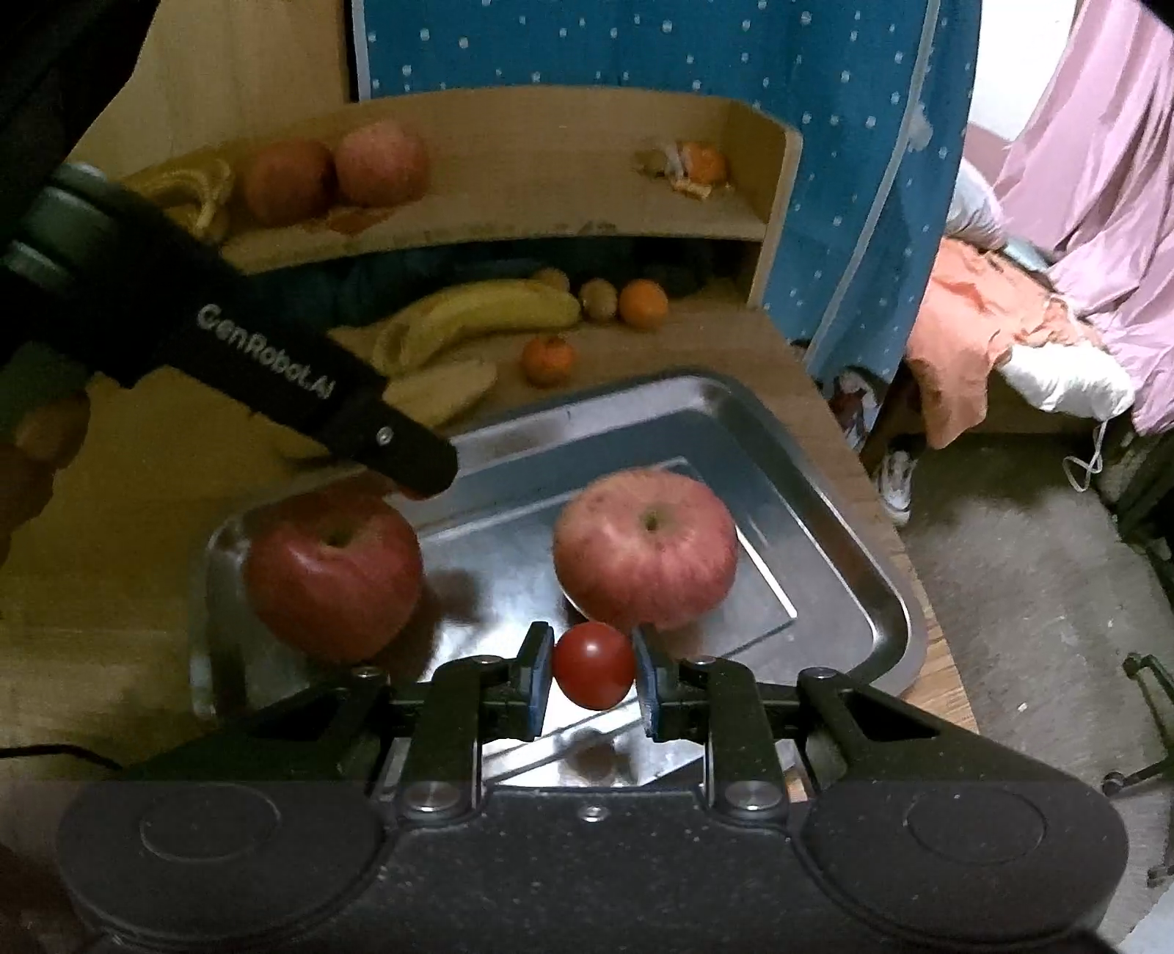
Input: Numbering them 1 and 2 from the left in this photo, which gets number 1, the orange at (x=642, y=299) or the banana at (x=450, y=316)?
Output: the banana
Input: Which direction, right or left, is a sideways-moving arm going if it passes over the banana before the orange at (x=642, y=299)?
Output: right
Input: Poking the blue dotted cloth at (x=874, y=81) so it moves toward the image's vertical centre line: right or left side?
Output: right
